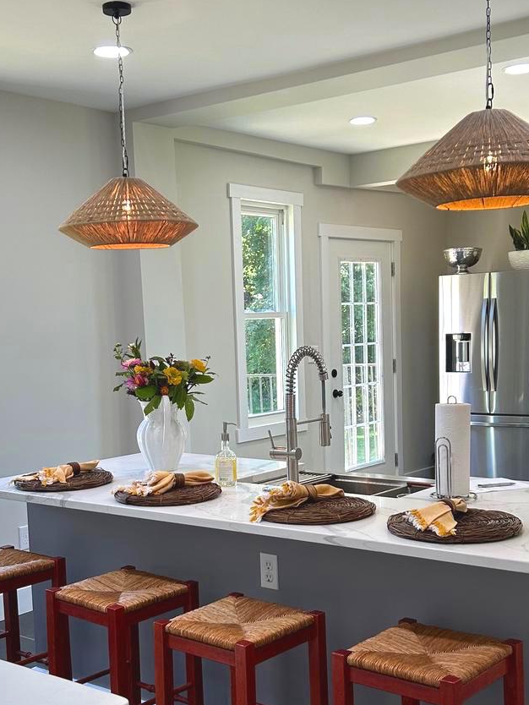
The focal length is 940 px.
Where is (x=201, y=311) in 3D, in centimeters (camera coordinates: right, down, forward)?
(-39, -25, 582)

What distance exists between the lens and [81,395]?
16.7 ft

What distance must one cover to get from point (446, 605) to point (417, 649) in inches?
11.5

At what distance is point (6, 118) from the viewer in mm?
4746

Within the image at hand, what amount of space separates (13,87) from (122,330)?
1.39 meters

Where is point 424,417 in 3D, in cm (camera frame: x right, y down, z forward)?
(136, 55, 792)

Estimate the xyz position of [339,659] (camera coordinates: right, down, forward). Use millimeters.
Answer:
(181, 742, 2208)

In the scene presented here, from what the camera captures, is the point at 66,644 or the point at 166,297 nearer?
the point at 66,644

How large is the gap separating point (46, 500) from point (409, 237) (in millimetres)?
5231

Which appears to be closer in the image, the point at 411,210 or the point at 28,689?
the point at 28,689

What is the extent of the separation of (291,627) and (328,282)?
4.57 meters

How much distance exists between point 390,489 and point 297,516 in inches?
25.8

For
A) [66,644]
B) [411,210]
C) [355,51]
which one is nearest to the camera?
[66,644]

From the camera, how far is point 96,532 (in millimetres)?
3404

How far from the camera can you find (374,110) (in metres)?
5.56

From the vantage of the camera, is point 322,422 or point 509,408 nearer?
point 322,422

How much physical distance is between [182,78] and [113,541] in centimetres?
238

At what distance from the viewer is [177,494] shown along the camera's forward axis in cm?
303

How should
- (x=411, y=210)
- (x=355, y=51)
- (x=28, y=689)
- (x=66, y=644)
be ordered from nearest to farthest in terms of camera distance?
(x=28, y=689) → (x=66, y=644) → (x=355, y=51) → (x=411, y=210)

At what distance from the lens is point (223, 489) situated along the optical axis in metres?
3.22

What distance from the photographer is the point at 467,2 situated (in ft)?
12.0

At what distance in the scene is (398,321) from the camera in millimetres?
7561

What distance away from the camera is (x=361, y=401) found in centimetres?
726
